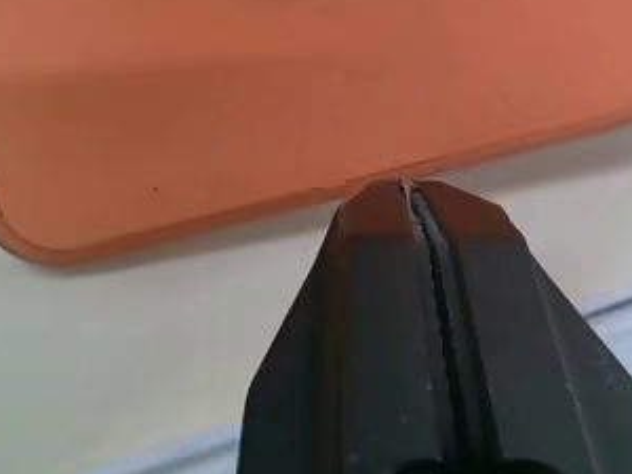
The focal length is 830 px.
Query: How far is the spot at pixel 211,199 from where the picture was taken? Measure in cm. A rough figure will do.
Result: 13 centimeters
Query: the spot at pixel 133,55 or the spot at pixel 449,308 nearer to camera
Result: the spot at pixel 449,308
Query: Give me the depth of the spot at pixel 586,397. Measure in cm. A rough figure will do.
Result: 6 centimeters
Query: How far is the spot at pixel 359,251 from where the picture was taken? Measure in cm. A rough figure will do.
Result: 8 centimeters
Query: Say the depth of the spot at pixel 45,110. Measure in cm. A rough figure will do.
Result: 12 centimeters
